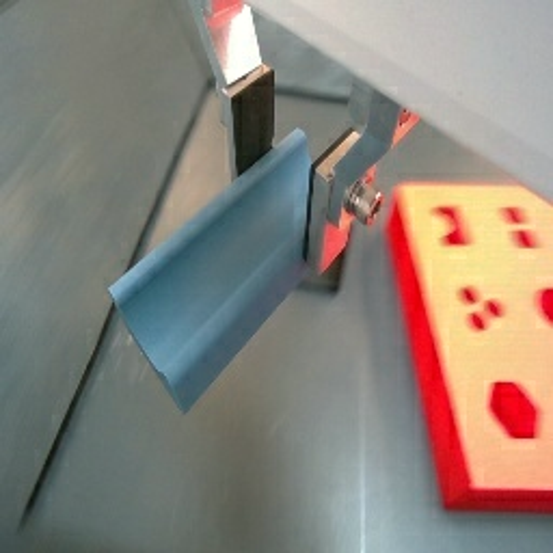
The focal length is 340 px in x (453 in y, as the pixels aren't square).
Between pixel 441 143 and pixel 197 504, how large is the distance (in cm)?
46.2

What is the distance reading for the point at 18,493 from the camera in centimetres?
24.6

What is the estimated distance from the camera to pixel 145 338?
0.116 meters

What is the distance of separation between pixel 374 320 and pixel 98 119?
345mm

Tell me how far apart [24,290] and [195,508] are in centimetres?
19.7

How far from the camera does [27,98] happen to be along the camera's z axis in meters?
0.329

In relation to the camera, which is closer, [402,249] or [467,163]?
[402,249]

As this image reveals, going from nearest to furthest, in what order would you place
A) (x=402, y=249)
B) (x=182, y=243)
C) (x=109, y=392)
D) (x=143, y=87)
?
(x=182, y=243) → (x=109, y=392) → (x=402, y=249) → (x=143, y=87)

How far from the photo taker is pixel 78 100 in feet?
1.208

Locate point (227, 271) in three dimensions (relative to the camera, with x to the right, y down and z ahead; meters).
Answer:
(-0.017, -0.002, 0.135)

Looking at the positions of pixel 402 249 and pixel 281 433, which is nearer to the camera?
pixel 281 433

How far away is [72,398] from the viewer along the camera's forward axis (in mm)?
287

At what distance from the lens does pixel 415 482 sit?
0.264 metres

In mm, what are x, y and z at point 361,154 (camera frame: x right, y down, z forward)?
(31, -31, 115)

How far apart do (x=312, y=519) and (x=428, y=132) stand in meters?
0.428

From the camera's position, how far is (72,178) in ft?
1.111

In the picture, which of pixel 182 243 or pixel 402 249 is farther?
pixel 402 249

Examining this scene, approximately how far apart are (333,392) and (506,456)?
129 mm

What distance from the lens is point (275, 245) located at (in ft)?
0.490

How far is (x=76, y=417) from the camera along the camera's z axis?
0.948 feet

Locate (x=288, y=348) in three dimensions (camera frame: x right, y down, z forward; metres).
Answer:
(0.017, 0.052, 0.322)

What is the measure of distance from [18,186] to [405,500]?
385 millimetres

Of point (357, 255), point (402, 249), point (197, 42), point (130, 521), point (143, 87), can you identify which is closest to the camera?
point (130, 521)
